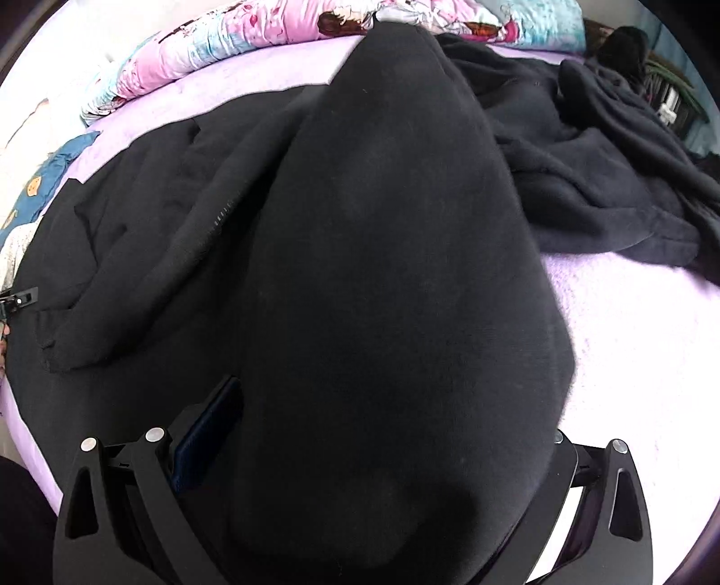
> Can you tell me whether point (x=139, y=189) or point (x=170, y=449) is closer to the camera?
1) point (x=139, y=189)
2) point (x=170, y=449)
2
> In terms of distance to the camera, which is greater: point (x=141, y=241) or point (x=409, y=331)?
1) point (x=409, y=331)
2) point (x=141, y=241)
2
> How much farther from the viewer is point (x=192, y=231) than point (x=551, y=467)?
1) 0.089 metres
2) 0.144 metres
1
> i need the depth for point (x=227, y=131)
1) 0.771 metres
2) 1.616 metres
3) 0.176 metres
4) 0.368 metres
3
